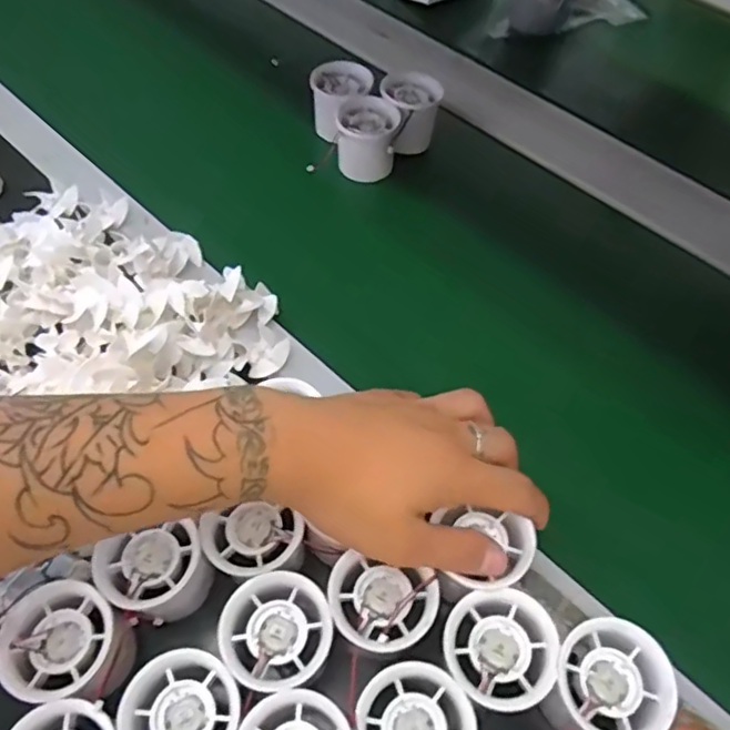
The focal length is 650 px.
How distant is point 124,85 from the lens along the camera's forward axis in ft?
4.817

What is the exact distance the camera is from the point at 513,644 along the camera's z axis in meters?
0.333

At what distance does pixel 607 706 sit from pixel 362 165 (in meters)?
0.450

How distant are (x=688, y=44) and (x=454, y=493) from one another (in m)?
0.976

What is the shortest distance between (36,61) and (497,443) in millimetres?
1391

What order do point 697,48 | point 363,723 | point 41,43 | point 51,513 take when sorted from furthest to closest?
point 41,43
point 697,48
point 363,723
point 51,513

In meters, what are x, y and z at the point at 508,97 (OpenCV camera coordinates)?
(0.146, -0.272, 0.655)

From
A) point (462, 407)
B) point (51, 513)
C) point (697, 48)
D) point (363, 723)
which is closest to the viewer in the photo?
point (51, 513)

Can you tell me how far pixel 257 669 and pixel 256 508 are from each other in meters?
0.084

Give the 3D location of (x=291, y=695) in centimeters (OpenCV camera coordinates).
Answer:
(-3.6, 16.0, 31.4)

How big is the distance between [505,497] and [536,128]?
1.485 ft

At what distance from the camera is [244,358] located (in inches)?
18.39

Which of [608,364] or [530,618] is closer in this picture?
[530,618]

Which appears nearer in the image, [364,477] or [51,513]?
[51,513]

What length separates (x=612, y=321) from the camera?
0.760m

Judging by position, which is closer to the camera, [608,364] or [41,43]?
[608,364]

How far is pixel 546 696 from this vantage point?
0.313 meters

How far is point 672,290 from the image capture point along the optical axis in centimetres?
73.0

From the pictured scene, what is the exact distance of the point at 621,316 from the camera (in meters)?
0.757

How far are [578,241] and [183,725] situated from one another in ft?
2.112

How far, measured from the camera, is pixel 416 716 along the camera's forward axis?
318mm

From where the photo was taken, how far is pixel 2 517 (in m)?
0.258

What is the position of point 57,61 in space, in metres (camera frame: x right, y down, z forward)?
(-0.642, -0.632, 1.348)
